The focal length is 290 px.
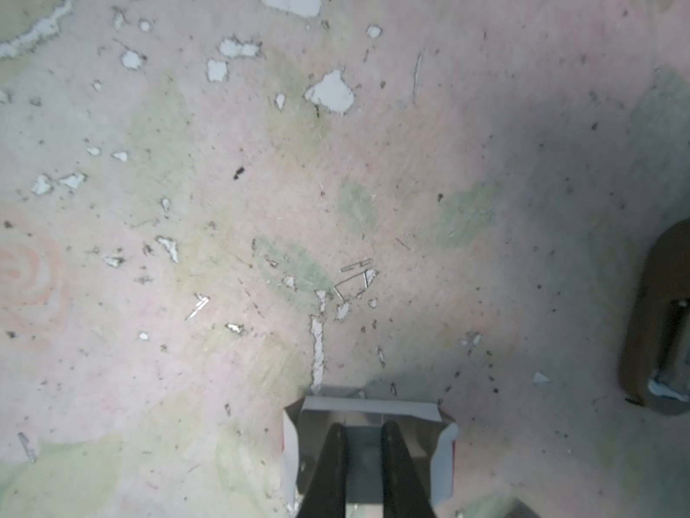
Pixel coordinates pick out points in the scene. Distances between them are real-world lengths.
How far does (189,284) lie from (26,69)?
0.090m

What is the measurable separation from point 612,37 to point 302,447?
17.3 cm

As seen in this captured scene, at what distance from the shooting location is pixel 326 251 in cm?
11.0

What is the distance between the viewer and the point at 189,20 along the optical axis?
10.9 cm

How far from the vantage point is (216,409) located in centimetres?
11.4

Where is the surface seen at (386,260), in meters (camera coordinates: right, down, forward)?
(0.016, 0.001, 0.110)

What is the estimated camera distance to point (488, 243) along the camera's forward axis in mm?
108

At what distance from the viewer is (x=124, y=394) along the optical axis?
0.379ft

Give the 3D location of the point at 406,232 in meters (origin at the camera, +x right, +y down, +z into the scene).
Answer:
(0.023, -0.009, 0.109)

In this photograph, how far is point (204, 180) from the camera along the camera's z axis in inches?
4.37

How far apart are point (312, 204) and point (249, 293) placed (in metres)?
0.039

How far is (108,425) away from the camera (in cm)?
11.6

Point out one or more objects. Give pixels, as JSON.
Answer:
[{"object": "small open box", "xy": [441, 457]}]

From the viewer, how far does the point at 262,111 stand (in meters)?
0.109

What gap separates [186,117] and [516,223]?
4.99 inches
